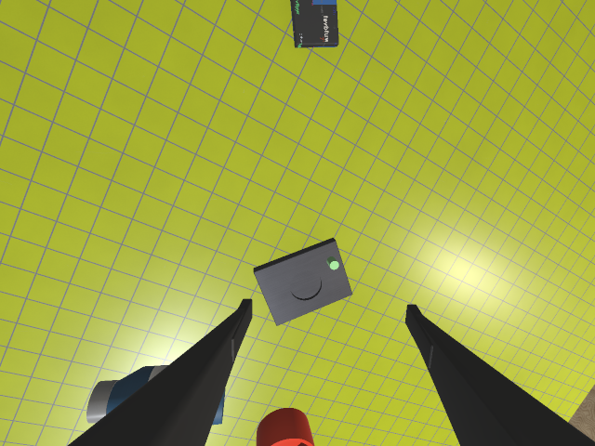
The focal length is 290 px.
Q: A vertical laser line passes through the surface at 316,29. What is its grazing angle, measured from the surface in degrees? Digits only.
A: 90
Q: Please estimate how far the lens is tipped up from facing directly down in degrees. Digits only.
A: 17
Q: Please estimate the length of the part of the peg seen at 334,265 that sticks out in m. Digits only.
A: 0.011
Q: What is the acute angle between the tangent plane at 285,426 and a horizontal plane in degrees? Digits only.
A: 88
